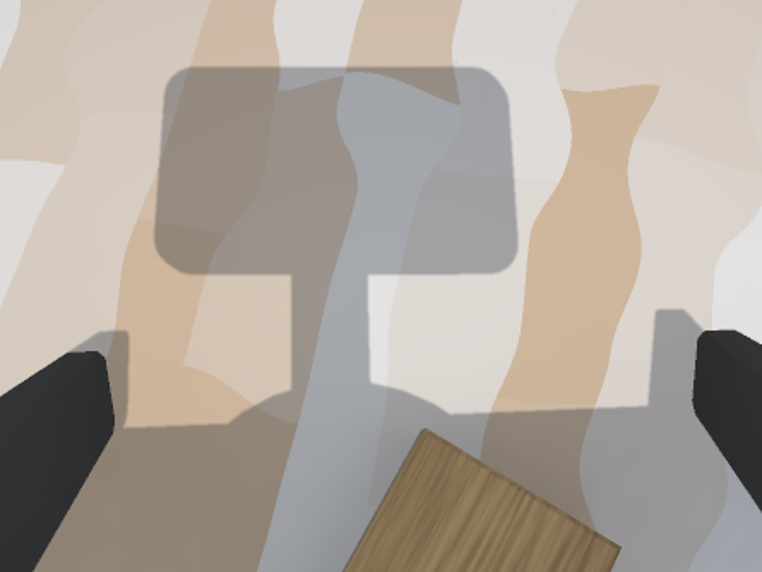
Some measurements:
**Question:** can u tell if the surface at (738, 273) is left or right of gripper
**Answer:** Right.

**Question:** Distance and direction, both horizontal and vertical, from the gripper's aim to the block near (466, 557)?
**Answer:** Right 1.0 centimetres; down 2.0 centimetres.

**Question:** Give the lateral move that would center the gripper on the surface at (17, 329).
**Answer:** Left 7.4 centimetres.

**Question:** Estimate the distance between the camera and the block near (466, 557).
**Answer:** About 11.5 centimetres.

